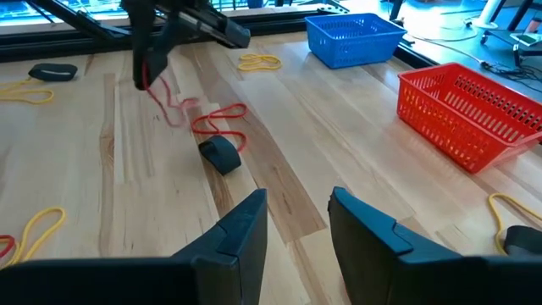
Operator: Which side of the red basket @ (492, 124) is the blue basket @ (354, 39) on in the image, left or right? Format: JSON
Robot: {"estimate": "left"}
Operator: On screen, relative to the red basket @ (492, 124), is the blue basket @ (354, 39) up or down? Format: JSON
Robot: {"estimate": "up"}
